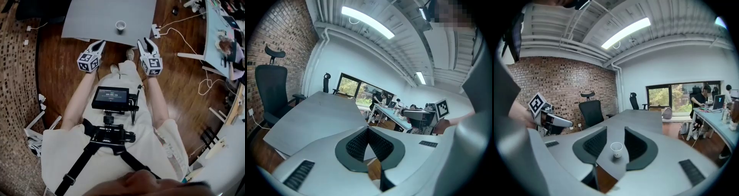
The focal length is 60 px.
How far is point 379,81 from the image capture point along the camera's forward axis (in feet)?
8.767

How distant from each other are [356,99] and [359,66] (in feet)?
4.764

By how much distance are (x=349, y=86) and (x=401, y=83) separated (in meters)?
3.061

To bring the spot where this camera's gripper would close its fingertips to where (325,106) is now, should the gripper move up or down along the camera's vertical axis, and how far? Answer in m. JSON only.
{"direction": "down", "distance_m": 0.041}

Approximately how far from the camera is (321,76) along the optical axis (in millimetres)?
1673

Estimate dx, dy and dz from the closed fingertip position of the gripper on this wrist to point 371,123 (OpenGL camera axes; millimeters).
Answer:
(113, -894, -1914)

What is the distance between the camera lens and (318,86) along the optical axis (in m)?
1.707

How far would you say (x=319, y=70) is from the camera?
5.130 feet

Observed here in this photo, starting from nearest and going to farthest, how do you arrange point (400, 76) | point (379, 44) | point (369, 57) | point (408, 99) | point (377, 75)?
point (379, 44) → point (369, 57) → point (377, 75) → point (400, 76) → point (408, 99)

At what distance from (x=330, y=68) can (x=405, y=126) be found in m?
2.695

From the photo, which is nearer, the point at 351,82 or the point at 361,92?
the point at 351,82

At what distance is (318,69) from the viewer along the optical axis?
155.1 cm

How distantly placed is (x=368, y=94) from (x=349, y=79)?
1.147m

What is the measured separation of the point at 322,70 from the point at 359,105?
211.8cm

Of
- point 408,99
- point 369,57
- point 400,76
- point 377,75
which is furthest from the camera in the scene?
point 408,99

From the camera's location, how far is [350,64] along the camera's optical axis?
78.03 inches

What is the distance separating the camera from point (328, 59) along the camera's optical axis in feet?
5.248

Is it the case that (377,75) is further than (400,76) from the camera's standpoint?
No

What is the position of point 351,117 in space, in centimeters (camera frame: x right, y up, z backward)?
(-16.3, -19.8, -55.7)

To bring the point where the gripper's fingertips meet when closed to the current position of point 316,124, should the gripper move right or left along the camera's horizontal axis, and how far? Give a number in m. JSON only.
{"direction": "left", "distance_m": 0.356}

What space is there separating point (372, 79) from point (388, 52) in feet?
4.444

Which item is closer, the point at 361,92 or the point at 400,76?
the point at 361,92

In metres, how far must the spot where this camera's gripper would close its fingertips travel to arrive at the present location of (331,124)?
0.401

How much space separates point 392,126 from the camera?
2.150 m

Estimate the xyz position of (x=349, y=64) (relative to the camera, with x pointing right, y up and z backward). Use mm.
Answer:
(-695, 1250, -1956)

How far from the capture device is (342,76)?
213.8 centimetres

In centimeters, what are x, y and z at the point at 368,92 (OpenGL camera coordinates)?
(4.8, 25.6, -280.5)
